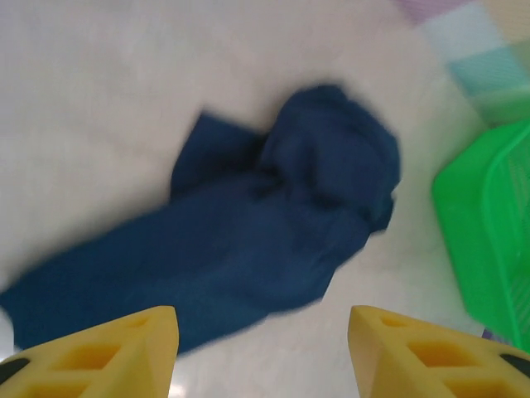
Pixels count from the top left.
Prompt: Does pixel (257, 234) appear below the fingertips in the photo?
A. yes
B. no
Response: B.

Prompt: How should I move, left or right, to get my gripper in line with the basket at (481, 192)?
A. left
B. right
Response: B.

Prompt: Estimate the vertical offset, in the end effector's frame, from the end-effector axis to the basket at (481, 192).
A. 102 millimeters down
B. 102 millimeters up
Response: A.

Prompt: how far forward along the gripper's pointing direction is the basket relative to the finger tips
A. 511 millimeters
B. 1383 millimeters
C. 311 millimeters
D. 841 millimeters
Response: C.

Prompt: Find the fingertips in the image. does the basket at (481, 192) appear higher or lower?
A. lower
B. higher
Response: B.

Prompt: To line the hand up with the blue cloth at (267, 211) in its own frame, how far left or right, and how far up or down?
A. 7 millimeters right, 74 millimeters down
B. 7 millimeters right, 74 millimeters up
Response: A.

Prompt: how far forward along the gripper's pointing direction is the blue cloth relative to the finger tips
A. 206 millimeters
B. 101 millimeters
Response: A.

